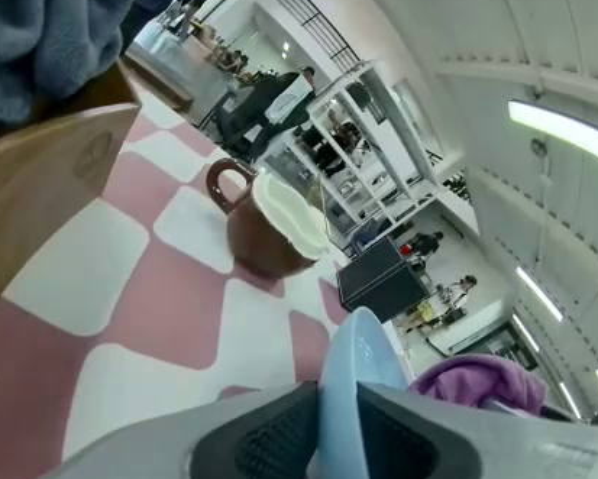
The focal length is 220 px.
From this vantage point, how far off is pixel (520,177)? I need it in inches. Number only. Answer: 81.5
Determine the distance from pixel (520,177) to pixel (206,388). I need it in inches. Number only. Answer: 145.6
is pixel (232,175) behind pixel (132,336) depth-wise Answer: Yes.
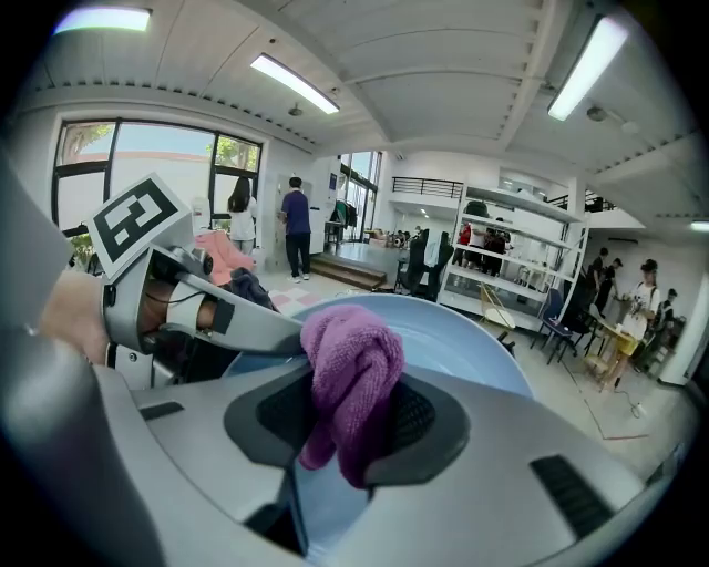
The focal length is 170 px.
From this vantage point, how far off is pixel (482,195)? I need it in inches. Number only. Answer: 72.9
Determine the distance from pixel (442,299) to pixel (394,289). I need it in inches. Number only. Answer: 30.1
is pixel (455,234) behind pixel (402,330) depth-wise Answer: Yes.
